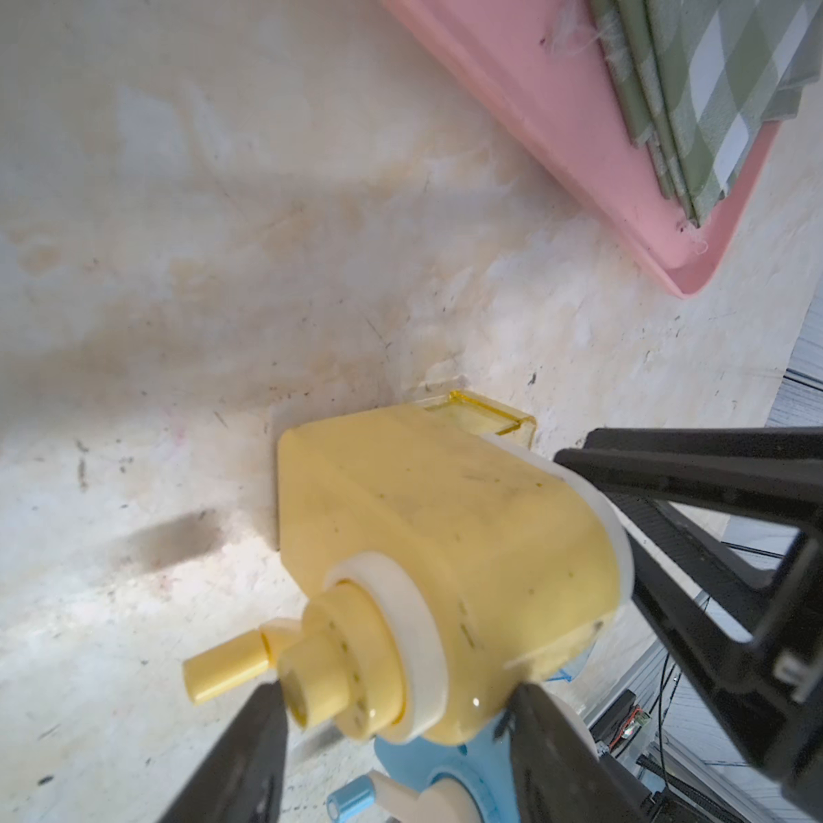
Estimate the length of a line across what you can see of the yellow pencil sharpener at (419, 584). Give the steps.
True span ≈ 8.5 cm
Endpoints: (278, 525), (581, 652)
Span in pixels = √((581 - 278)² + (652 - 525)²) = 329 px
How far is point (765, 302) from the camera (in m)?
0.370
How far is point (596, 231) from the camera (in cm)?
19.6
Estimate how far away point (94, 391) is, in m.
0.101
